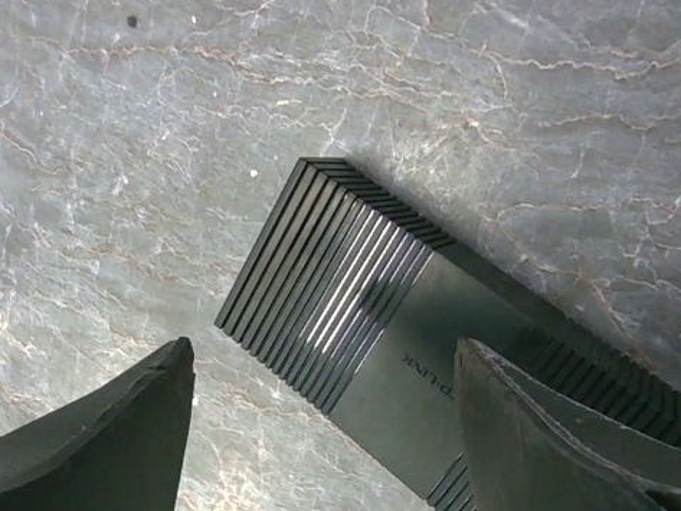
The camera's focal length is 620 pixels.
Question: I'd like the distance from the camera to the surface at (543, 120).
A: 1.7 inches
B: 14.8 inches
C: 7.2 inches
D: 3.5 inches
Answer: C

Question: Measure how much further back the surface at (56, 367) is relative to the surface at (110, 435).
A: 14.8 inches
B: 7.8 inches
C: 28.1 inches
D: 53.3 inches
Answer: B

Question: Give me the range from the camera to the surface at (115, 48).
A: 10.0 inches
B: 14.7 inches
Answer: A

